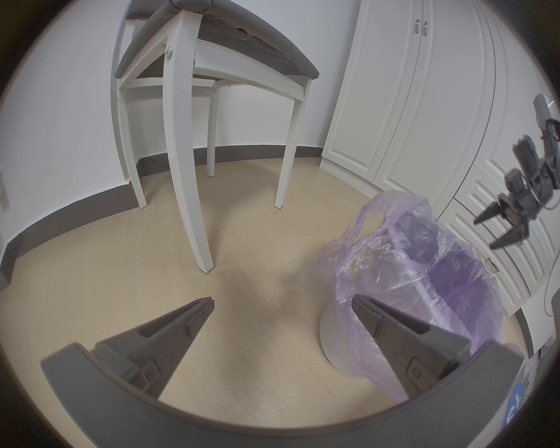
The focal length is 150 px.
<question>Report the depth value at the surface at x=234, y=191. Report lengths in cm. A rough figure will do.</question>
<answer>58 cm</answer>
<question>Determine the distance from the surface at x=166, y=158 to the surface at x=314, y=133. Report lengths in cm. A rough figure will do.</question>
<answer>102 cm</answer>
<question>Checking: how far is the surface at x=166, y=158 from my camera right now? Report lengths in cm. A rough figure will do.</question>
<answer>59 cm</answer>
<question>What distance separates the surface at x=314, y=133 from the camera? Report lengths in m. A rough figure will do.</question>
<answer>1.06 m</answer>
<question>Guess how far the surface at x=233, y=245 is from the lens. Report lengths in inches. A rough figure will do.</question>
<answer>15 in</answer>
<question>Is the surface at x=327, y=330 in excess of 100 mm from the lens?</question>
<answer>Yes</answer>
